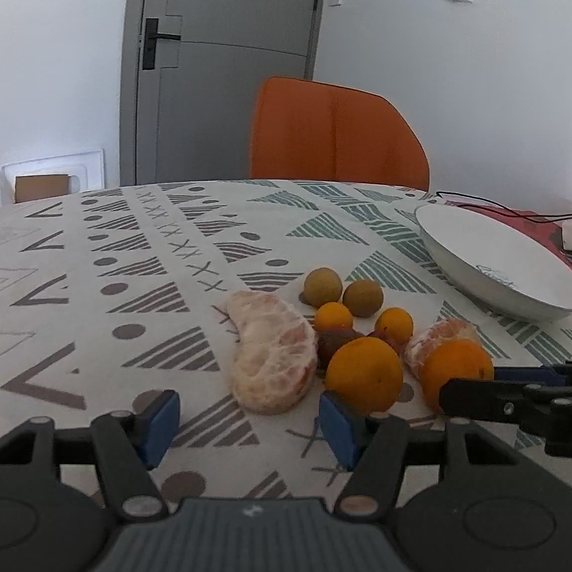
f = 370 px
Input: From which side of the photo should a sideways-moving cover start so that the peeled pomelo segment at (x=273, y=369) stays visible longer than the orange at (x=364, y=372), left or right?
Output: Right.
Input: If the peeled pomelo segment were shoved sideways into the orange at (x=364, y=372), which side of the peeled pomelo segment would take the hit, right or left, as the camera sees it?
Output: Right.
